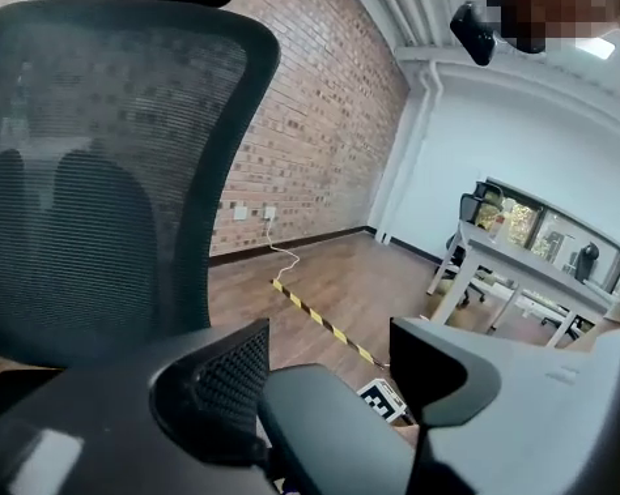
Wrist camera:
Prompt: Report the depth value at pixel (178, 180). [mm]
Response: 194mm

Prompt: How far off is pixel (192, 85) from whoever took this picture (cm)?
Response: 17.0cm

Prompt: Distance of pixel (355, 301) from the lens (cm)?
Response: 138.6cm

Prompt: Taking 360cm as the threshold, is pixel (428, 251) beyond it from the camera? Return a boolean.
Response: False

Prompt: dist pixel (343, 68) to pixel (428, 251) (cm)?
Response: 243.0cm

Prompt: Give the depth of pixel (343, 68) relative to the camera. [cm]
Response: 125.4cm

